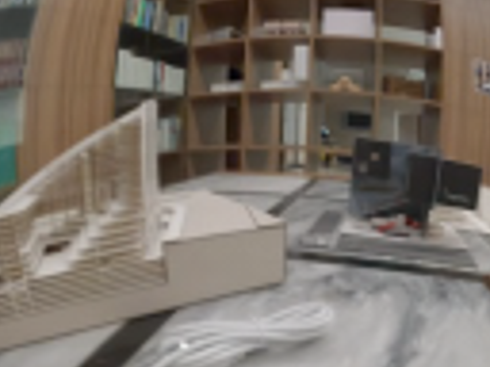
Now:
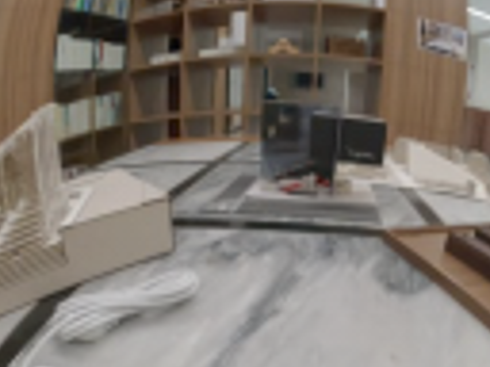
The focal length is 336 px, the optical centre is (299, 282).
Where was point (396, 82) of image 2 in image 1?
[454, 125]
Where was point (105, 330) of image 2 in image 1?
[229, 364]
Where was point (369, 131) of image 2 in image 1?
[465, 174]
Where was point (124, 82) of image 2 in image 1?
[184, 107]
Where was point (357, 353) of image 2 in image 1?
out of view
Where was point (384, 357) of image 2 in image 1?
out of view
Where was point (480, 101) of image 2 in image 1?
out of view
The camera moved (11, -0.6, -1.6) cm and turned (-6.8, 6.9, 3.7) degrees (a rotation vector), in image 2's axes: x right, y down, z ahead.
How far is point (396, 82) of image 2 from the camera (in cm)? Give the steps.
Match in image 1: (454, 125)
Lens distortion: too large to triangulate
Depth by eye ≈ 223.5 cm
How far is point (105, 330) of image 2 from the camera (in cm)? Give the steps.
Match in image 1: (229, 364)
Lens distortion: too large to triangulate
Depth by eye ≈ 31.2 cm
